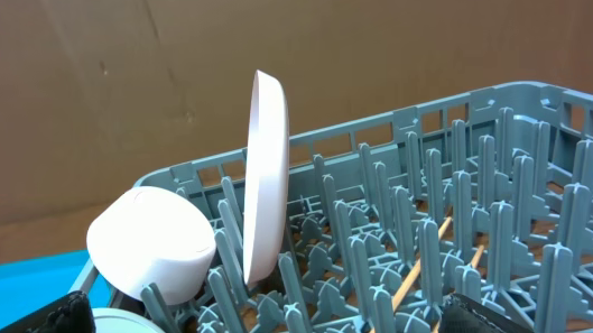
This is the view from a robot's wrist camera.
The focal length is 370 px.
Only counting the approach direction, the plate @ 268,181 is forward of the fingertip plane by 14.7cm.
